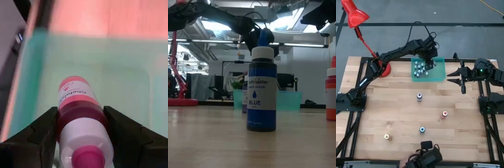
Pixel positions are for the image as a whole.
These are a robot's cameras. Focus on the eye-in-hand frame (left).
Seen from the camera, the white shoulder located at (81, 122) lies at a depth of 8.1 cm.
As the crow flies, the point at (7, 45) to the white shoulder located at (81, 122) is 126.4 cm.
Measured point to point, the point at (84, 141) and the point at (119, 81) are 17.2 cm apart.
From the lens, the point at (119, 81) is about 23.4 cm away.
